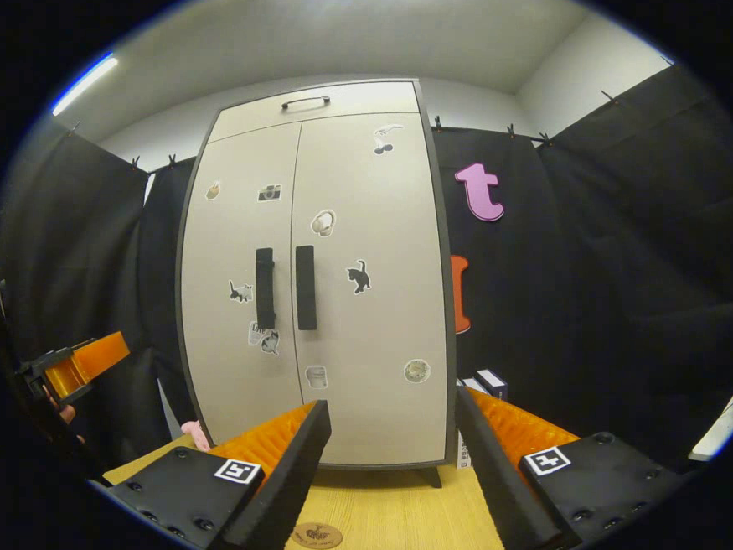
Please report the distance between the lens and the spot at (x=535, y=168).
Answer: 942 mm.
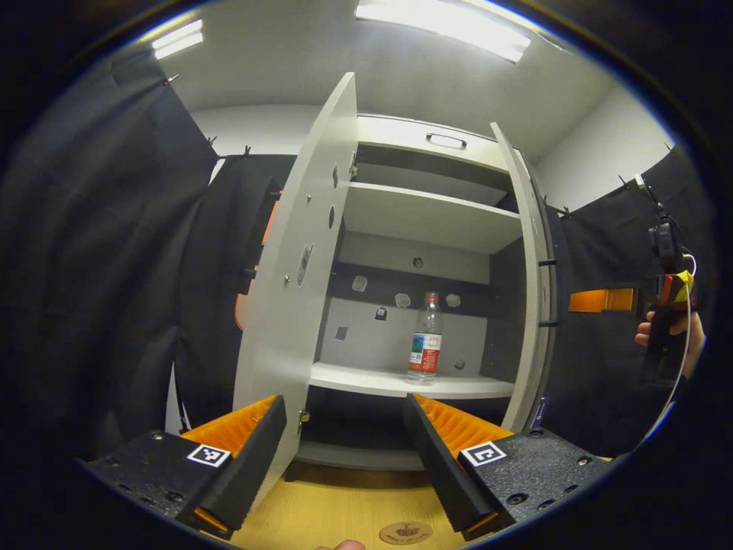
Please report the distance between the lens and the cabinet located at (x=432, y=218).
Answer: 586 mm.
